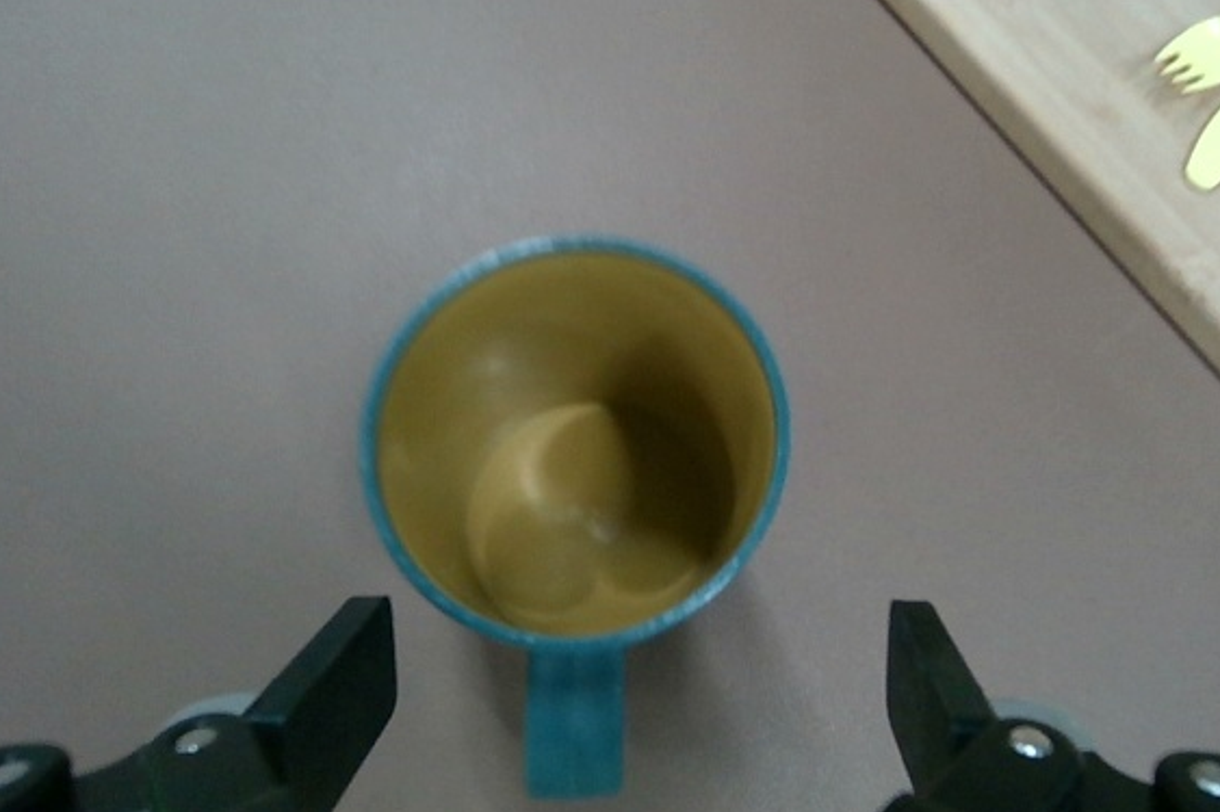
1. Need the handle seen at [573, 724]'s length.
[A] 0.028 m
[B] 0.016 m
[A] 0.028 m
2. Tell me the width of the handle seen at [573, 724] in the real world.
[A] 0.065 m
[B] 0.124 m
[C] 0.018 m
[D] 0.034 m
[C] 0.018 m
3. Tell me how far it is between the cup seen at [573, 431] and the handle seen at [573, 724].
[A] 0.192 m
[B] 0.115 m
[B] 0.115 m
